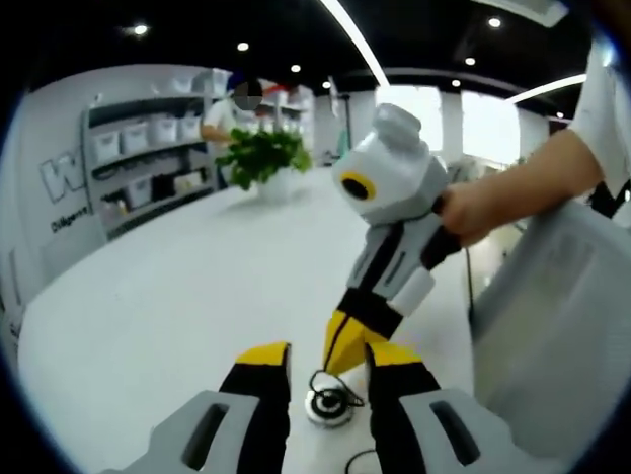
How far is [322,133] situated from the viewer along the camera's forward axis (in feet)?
15.283

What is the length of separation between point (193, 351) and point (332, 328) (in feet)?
0.600

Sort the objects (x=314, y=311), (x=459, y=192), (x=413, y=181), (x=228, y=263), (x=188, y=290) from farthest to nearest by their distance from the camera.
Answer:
(x=228, y=263), (x=188, y=290), (x=314, y=311), (x=459, y=192), (x=413, y=181)

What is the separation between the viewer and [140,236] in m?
0.648

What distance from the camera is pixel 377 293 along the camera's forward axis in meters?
0.135

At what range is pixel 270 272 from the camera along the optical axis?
0.362m

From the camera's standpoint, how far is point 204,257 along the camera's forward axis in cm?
43.7

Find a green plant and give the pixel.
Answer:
[260, 157]

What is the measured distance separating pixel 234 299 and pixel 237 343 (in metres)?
0.090

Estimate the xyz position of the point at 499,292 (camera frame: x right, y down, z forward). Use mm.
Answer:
(228, 67, 188)

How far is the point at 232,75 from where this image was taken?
2483 millimetres

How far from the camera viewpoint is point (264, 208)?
2.480 feet

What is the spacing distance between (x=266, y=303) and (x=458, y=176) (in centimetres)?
101.7

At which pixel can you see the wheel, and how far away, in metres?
(328, 405), 0.134 metres

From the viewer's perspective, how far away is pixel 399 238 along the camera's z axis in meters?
0.166

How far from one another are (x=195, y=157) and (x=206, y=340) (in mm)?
2880

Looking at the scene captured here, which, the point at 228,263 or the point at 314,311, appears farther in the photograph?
the point at 228,263

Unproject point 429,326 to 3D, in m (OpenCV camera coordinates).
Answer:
(0.137, 0.108, 0.217)

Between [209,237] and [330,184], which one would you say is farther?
[330,184]
